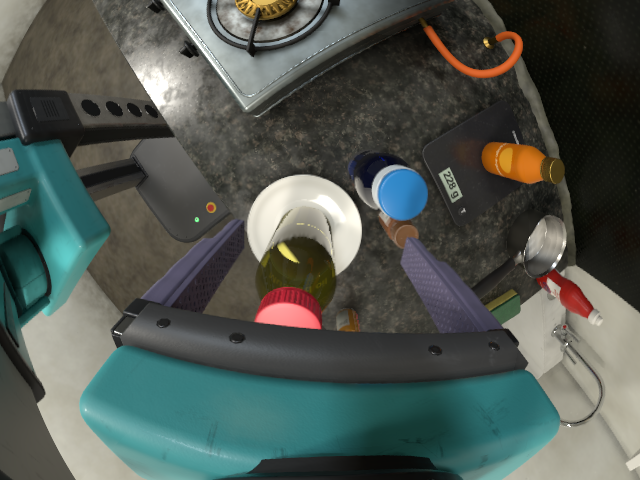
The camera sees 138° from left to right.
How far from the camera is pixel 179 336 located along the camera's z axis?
65 mm

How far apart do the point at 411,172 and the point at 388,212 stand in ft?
0.14

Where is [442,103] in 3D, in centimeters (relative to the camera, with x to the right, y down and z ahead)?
(21.3, -23.7, 38.7)

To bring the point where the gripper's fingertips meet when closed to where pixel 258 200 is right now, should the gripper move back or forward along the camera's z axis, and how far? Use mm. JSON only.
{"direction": "forward", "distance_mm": 227}

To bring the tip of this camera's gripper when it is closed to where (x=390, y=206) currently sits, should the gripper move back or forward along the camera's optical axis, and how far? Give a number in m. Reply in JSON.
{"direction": "forward", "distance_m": 0.033}

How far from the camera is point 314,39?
28.3cm

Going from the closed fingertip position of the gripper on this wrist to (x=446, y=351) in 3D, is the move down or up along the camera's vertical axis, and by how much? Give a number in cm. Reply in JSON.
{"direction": "down", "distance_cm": 3.2}

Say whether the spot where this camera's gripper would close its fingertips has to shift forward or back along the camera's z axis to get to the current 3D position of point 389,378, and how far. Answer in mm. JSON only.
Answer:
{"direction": "back", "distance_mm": 148}

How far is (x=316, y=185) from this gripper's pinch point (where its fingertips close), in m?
0.24

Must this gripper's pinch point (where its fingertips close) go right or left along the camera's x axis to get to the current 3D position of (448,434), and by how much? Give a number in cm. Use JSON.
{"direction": "right", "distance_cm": 2.4}

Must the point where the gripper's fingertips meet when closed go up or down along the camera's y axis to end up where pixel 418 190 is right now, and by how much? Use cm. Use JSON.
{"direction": "up", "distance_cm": 4.8}

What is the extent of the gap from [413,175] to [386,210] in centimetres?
4.2

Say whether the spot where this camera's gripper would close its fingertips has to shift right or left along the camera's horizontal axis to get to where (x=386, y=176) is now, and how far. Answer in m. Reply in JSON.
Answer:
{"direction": "right", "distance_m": 0.057}

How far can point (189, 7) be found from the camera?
0.25 meters

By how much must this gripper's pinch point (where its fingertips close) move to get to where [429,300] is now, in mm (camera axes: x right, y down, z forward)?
(63, 35, -58)

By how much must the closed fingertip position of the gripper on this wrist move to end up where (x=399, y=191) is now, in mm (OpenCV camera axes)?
(69, -47, 27)

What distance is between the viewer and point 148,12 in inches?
12.12

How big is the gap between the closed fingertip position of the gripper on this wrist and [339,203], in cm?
24.6

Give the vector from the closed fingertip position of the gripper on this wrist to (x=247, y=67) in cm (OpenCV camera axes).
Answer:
(-10.2, -23.4, 8.8)

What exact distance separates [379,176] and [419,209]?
5.0 cm
